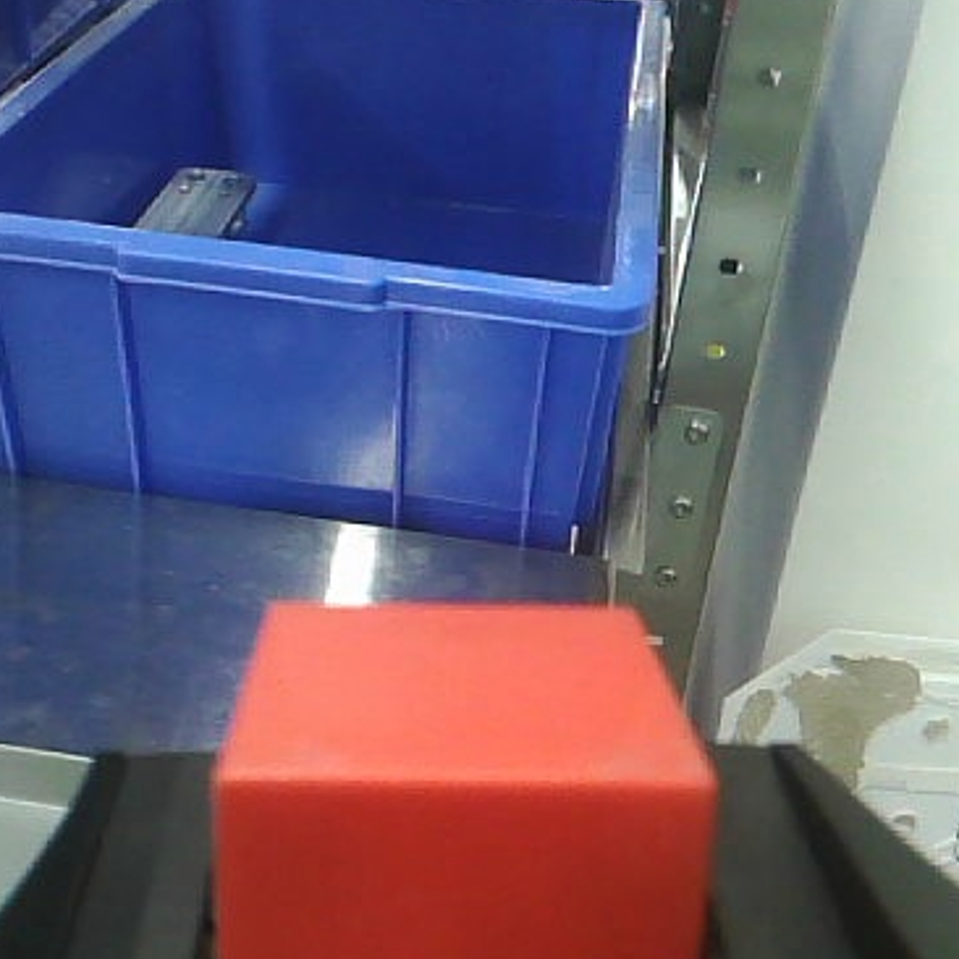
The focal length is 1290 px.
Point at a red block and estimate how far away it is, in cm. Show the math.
Position in the image: (465, 792)
Endpoints: (216, 881), (706, 881)
Size in the image = 706 − 216 = 490 px
Real size ≈ 3.2 cm
Distance from the camera = focal length × real size ÷ size in the image = 1290 × 3.2 ÷ 490 = 8.4 cm
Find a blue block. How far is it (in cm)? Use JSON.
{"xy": [396, 352], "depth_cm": 59.9}
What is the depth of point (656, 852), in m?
0.084
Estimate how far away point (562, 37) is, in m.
0.942
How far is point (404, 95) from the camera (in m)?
0.983
